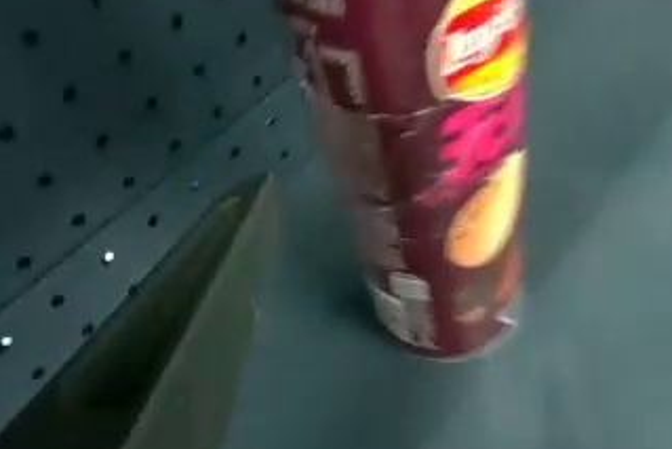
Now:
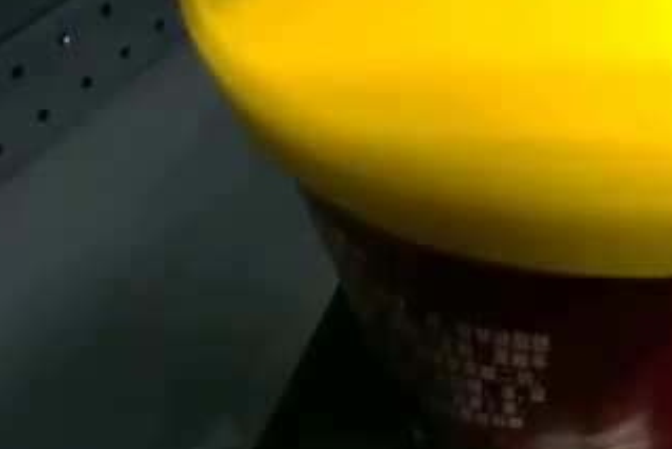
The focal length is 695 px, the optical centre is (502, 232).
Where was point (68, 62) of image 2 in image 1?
hidden
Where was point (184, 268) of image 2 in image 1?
hidden
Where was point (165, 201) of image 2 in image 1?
hidden
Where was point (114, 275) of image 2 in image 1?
hidden
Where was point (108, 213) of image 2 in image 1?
hidden
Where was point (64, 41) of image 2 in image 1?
hidden
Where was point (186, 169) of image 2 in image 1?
hidden
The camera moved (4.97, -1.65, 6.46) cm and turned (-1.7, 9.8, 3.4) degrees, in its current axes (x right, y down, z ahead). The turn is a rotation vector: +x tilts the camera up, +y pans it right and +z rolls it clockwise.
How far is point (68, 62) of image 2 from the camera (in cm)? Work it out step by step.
In image 1: hidden, so can't triangulate
Depth ≈ 31.4 cm
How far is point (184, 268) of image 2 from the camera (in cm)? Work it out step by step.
In image 1: hidden, so can't triangulate
Depth ≈ 27.4 cm
